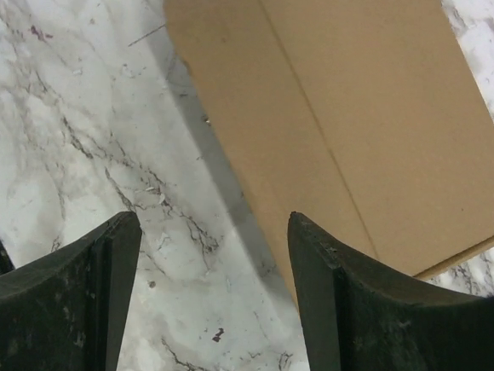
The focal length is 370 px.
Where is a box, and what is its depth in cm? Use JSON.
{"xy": [341, 101], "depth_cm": 19.1}
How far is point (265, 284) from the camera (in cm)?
23.8
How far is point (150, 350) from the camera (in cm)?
23.0
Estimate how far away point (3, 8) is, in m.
0.227
